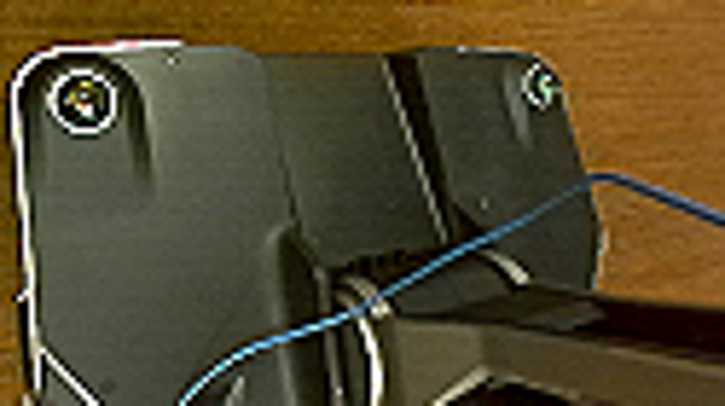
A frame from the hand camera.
Between point (524, 159) and point (542, 339), the greater distance from the camera belongs to point (524, 159).
The z-distance from the camera to point (281, 147) is 21 inches.
The photo places point (171, 234) at a depth of 17 inches.
The distance between the lens and point (379, 240) is 22 inches.
